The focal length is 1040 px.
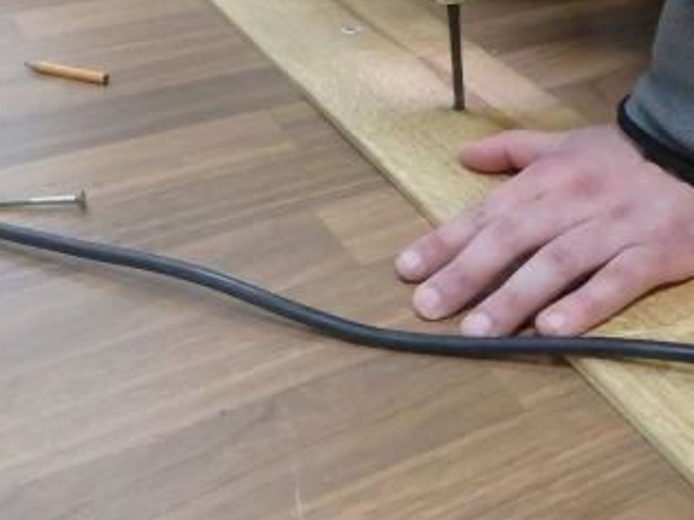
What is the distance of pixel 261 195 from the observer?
72 centimetres

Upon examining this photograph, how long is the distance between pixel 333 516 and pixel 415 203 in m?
0.27

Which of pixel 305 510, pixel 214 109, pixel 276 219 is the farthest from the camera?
pixel 214 109

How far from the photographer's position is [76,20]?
0.98 meters

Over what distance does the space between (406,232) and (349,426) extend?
18cm

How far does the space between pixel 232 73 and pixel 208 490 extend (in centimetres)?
45

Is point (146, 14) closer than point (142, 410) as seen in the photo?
No

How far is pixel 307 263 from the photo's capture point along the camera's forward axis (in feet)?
2.13

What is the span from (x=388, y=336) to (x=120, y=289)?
0.17 metres

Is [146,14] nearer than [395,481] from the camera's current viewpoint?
No

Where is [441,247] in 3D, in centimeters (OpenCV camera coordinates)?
(6, -1, 63)

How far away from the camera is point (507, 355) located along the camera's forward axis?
22.2 inches

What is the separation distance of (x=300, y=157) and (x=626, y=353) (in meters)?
0.30

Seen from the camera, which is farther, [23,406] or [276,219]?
[276,219]

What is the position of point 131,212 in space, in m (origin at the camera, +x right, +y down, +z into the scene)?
(-0.14, -0.03, 0.70)

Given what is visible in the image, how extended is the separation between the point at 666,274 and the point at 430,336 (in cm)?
15

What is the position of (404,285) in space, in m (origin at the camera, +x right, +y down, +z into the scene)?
(0.03, 0.01, 0.63)

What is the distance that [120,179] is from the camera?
74 centimetres

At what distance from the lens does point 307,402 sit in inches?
21.7

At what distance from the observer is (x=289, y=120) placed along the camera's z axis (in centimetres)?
81

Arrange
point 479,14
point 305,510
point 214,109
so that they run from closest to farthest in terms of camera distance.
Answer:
point 305,510
point 214,109
point 479,14

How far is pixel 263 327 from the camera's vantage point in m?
0.60

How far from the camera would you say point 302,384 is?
56 centimetres
